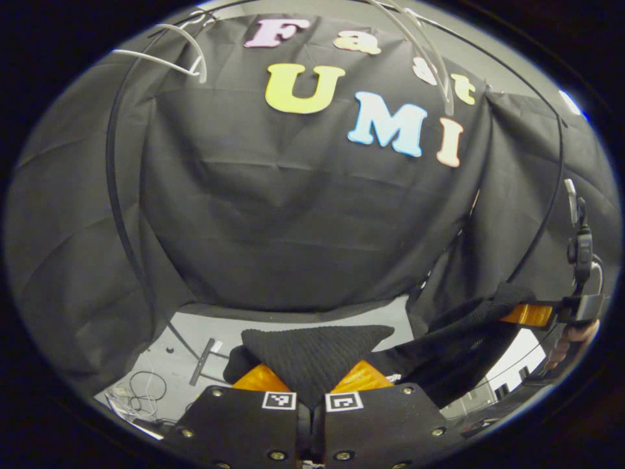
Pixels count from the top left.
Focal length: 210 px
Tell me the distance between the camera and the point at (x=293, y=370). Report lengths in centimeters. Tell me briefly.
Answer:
7.6 cm, roughly.
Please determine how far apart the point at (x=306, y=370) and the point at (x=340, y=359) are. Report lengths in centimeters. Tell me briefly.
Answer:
About 1.7 cm.
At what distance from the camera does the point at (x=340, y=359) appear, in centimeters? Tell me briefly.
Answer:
Depth: 8.2 cm.
